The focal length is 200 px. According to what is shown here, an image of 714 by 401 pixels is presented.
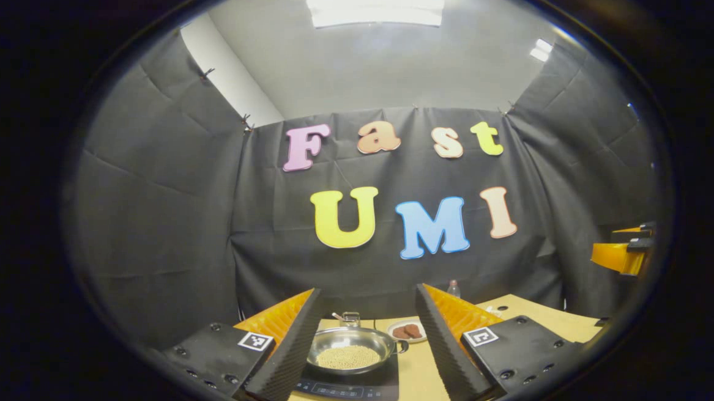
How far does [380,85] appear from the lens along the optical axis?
84.78 inches

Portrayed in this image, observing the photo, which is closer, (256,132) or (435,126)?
(435,126)

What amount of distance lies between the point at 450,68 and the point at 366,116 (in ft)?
5.687

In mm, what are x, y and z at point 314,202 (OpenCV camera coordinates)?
(-228, 13, 1022)

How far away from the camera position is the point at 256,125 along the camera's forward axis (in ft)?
4.476

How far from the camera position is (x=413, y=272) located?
87.5cm

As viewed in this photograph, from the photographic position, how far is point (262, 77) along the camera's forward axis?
197.1 cm

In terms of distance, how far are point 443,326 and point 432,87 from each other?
9.291ft

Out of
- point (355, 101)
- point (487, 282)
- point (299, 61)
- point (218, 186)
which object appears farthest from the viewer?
point (355, 101)

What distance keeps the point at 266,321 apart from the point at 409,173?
1044 millimetres

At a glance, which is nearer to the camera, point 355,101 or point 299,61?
point 299,61

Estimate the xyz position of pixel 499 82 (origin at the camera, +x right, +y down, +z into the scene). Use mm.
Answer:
(1944, -1872, 1646)

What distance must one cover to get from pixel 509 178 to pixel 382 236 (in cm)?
91.7

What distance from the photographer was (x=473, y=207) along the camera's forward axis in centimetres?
93.2

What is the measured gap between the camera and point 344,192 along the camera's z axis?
1035 millimetres

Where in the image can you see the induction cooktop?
(350, 387)

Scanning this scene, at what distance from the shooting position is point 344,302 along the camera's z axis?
865 millimetres

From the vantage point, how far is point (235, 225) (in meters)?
0.995
